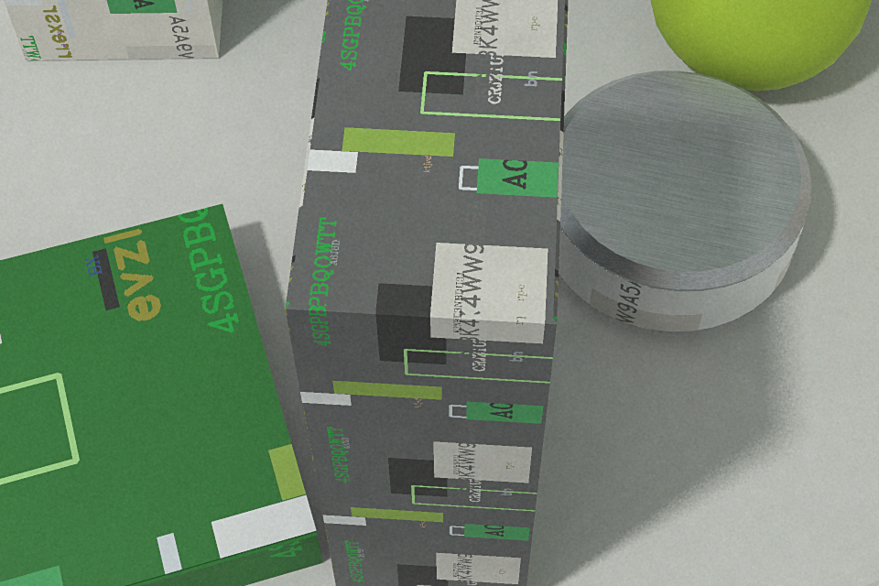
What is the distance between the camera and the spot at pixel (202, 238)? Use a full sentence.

The camera is separated from the spot at pixel (202, 238) by 50.1 cm.

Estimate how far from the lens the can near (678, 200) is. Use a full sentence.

From the viewpoint of this photo, the can near (678, 200) is 49.3 cm away.

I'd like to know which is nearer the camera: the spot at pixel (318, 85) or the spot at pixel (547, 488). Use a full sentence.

Comparing how far the spot at pixel (318, 85) and the spot at pixel (547, 488) are from the camera, the nearer is the spot at pixel (318, 85).

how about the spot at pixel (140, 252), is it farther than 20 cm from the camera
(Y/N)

Y

